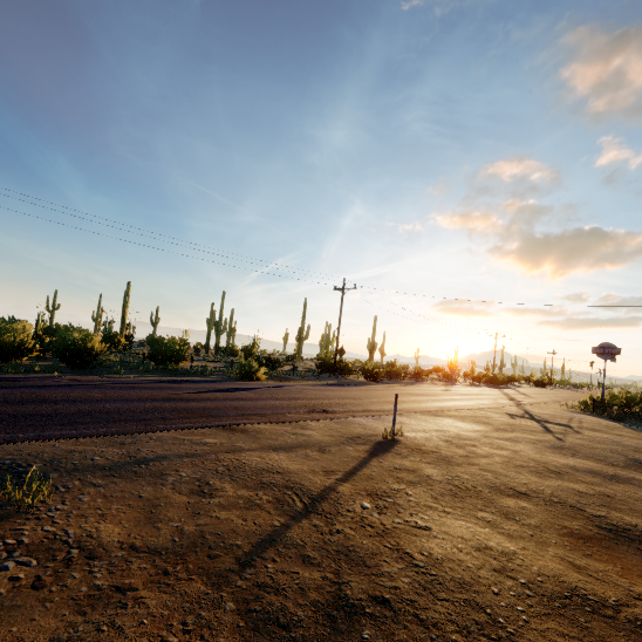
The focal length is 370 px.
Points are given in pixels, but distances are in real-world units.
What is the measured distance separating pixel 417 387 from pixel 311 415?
21.7m

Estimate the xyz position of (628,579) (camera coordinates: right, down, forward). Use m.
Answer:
(3.34, 2.84, 4.02)

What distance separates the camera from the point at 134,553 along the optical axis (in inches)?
125

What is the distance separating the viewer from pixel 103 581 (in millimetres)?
2750

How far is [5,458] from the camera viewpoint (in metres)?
4.75

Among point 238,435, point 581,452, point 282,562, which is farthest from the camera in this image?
point 581,452

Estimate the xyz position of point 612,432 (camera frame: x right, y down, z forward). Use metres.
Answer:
(12.35, 4.90, 16.05)

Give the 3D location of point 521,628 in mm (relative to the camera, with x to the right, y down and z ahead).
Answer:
(1625, 2517, 2946)

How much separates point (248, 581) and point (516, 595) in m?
2.46

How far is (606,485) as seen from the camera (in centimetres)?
777

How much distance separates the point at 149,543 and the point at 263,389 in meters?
12.8

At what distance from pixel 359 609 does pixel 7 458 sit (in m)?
4.88

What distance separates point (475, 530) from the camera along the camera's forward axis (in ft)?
15.1

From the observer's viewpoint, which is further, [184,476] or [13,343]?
[13,343]

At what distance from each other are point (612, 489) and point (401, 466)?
176 inches

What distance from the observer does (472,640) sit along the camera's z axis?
2.73m

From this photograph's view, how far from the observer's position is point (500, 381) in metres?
52.5

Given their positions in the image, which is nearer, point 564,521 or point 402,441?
point 564,521

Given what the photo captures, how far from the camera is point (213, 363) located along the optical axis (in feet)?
100

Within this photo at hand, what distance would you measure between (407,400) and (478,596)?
15.4 meters

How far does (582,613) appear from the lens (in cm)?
328

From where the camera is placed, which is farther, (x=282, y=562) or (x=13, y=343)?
(x=13, y=343)

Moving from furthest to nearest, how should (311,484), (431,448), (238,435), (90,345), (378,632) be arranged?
(90,345), (431,448), (238,435), (311,484), (378,632)
